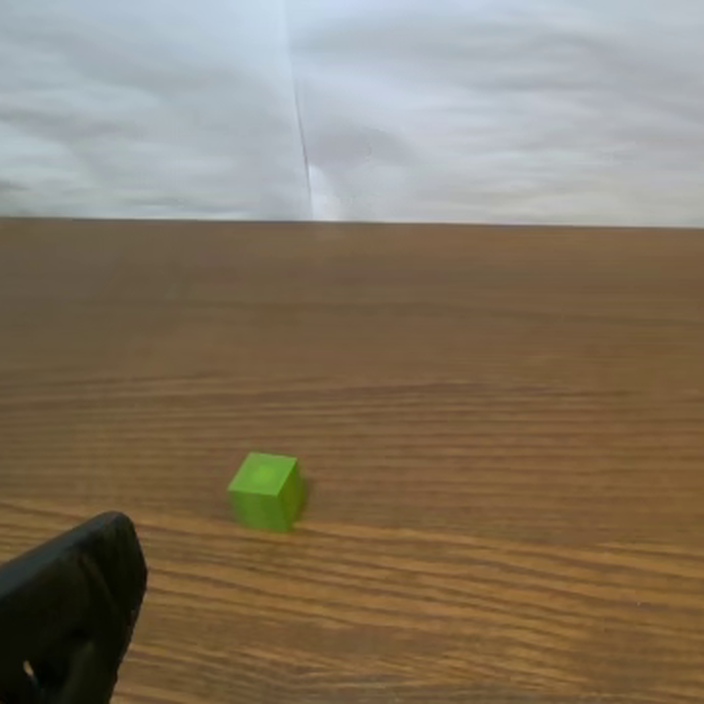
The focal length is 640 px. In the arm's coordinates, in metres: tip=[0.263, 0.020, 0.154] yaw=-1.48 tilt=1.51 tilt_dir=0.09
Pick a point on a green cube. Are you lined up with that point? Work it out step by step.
Green cube: pixel (266, 487)
Going straight down, the gripper lands: below the image
Offset right in the image ≈ -0.096 m
Offset up in the image ≈ 0.163 m
Image right, in the arm's axes = (cos(yaw), sin(yaw)) = (cos(-1.48), sin(-1.48)) = (0.091, -0.996)
Image up, in the arm's axes = (-sin(yaw), cos(yaw)) = (0.996, 0.091)
Move = offset right × image right + offset up × image up = -0.096 × (0.091, -0.996) + 0.163 × (0.996, 0.091) = (0.154, 0.110) m
Target = tip + move = (0.263, 0.020) + (0.154, 0.110) = (0.417, 0.130) m
Length of the move = √(0.154² + 0.110²) = 0.189 m
Lined up (within 0.02 m)? 0.189 ≥ 0.02, so no
